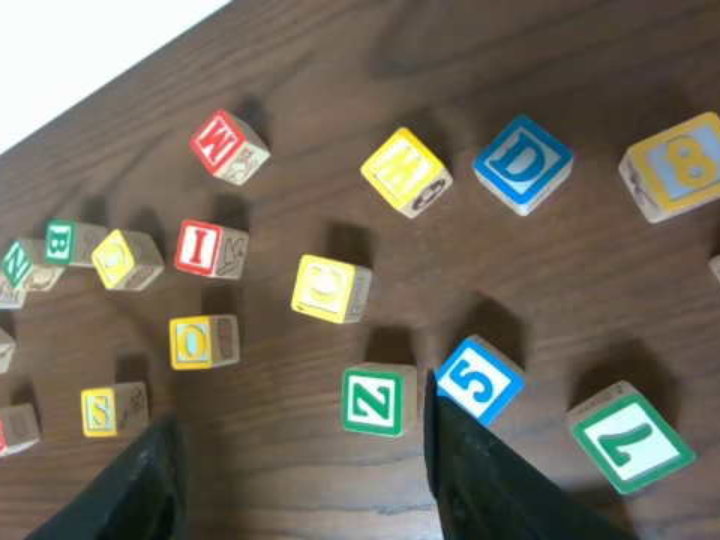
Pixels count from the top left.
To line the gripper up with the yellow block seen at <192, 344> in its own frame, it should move 6 centimetres left and 9 centimetres down.
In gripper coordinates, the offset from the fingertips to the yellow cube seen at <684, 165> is 15 centimetres right, 3 centimetres up and 11 centimetres forward.
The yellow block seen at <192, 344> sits 20 centimetres from the gripper's fingertips.
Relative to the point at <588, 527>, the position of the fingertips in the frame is higher.
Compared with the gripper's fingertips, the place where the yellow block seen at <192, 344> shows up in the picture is higher.
